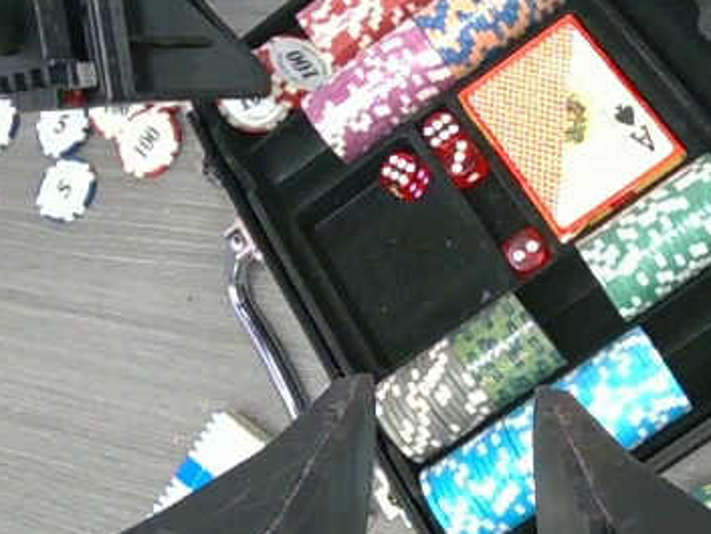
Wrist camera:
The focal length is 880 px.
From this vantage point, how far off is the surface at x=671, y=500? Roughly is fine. Approx. 3 in
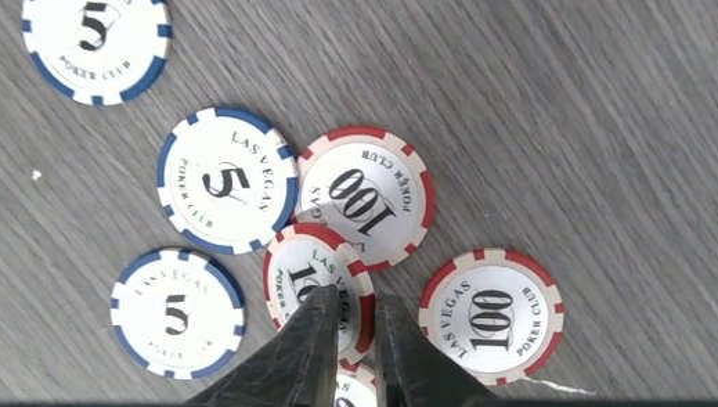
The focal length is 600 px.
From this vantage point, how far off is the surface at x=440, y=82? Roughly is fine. Approx. 6 in
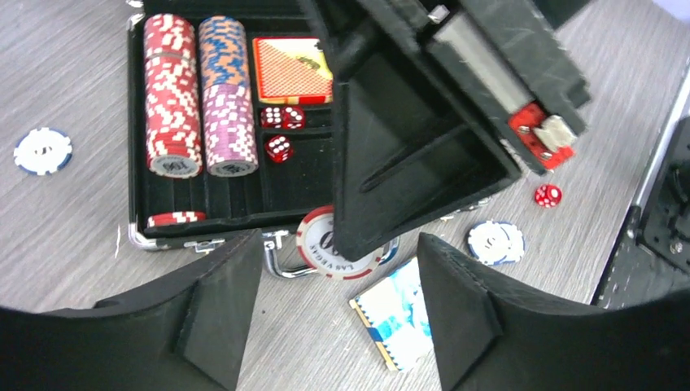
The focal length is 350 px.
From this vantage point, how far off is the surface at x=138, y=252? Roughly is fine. Approx. 11 in
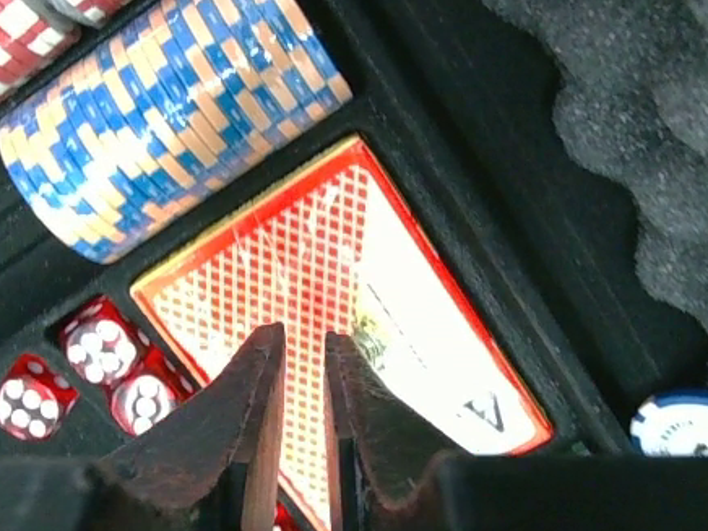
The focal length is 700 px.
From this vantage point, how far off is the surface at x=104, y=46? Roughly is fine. Approx. 6 in
